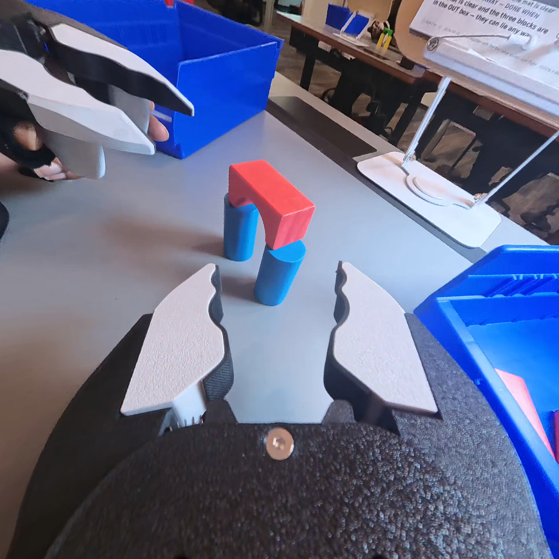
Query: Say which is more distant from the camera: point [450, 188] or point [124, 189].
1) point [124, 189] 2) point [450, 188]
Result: 2
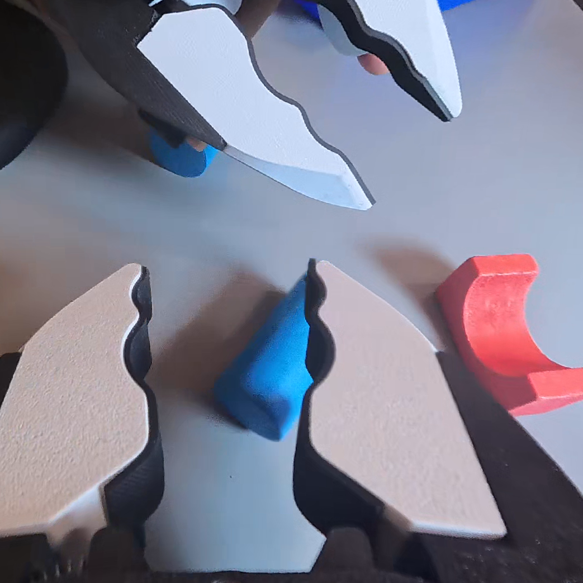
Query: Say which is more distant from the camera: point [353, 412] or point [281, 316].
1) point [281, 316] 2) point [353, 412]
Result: 1
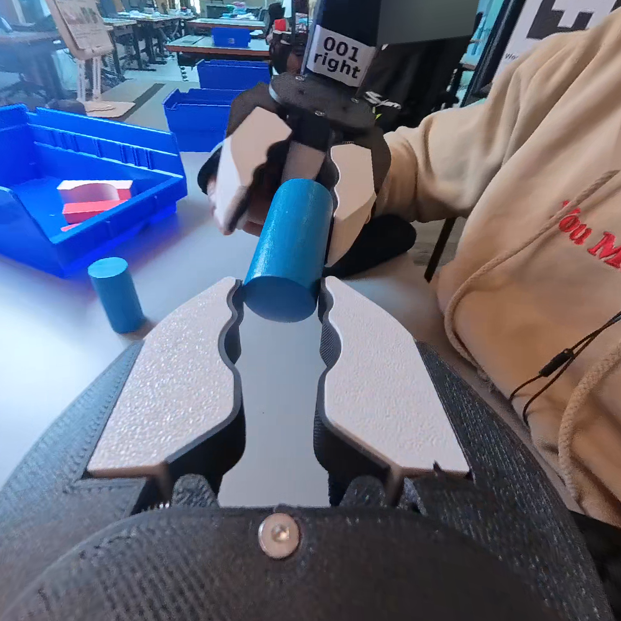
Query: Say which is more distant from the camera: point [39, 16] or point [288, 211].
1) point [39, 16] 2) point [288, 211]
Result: 1
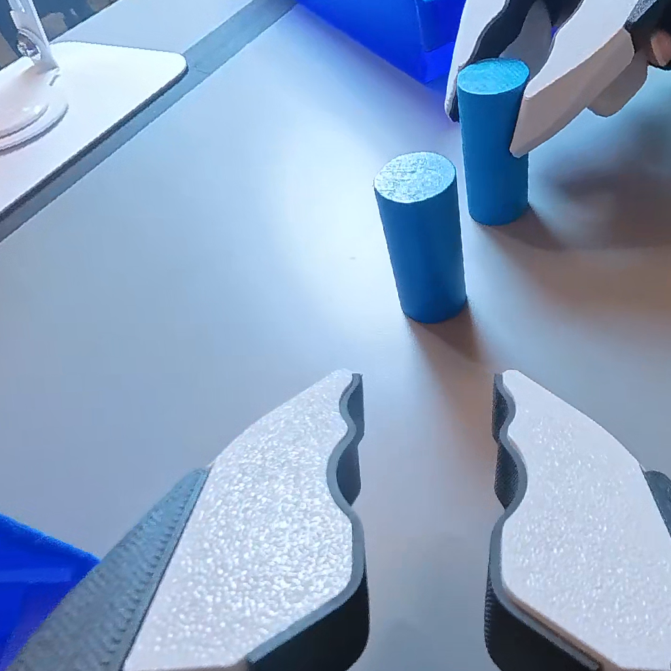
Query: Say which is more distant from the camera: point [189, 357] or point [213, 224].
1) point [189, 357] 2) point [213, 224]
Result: 2
